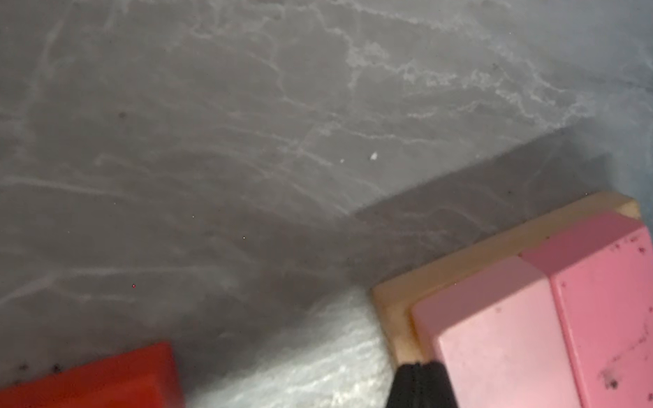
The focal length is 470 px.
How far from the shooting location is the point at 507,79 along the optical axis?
0.395 ft

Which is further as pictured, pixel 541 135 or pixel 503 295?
pixel 541 135

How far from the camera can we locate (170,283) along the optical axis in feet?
0.394

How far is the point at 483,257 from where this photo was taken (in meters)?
0.119

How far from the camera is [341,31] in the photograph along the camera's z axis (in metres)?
0.113

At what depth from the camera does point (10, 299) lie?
0.117m

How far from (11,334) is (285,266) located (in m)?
0.055

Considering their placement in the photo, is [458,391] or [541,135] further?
[541,135]

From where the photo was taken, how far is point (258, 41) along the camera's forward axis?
11.1cm

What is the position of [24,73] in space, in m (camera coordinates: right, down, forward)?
(-0.060, -0.026, 0.108)

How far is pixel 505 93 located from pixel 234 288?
83 mm

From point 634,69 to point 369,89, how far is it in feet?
0.275

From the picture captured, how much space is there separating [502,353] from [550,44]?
78mm

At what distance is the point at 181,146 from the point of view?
0.114m

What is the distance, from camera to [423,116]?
11.9 centimetres

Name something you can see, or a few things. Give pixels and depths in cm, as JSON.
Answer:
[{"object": "pale brick", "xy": [509, 385], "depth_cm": 10.4}]

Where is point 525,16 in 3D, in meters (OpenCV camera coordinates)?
(0.055, -0.048, 0.117)
